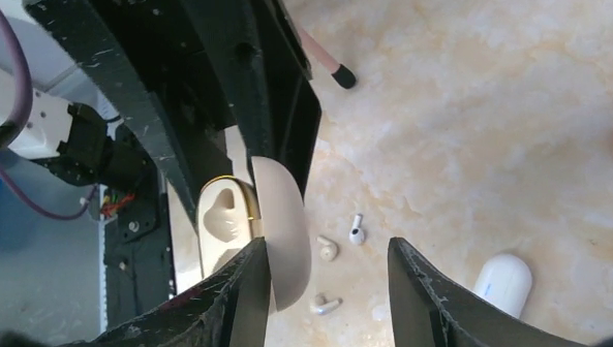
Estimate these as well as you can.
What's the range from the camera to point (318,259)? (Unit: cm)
46.3
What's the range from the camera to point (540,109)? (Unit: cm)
39.1
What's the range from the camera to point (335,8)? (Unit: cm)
56.7
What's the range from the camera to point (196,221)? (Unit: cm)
17.0
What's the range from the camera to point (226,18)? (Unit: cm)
15.3
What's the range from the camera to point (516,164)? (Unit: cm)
38.6
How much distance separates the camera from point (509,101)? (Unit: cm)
40.9
